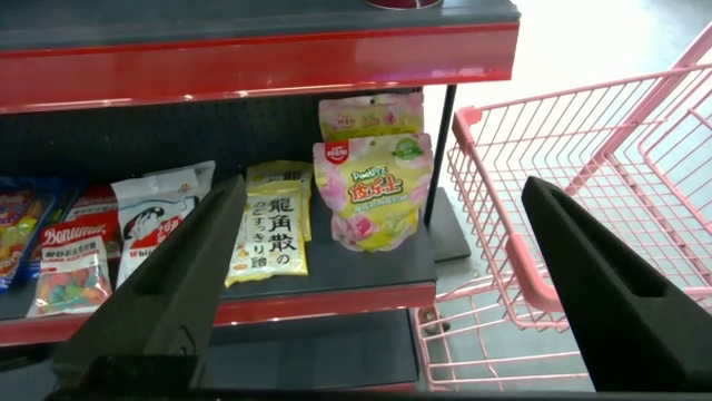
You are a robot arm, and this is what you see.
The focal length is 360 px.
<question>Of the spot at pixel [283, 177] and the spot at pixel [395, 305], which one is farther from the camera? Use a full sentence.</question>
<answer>Between the spot at pixel [395, 305] and the spot at pixel [283, 177], the one lying at greater depth is the spot at pixel [283, 177].</answer>
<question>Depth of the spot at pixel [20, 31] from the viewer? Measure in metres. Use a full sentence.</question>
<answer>In camera coordinates, the spot at pixel [20, 31] has a depth of 0.242 m.</answer>
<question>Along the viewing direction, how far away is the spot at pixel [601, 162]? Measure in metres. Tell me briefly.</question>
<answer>The depth of the spot at pixel [601, 162] is 0.696 m.</answer>
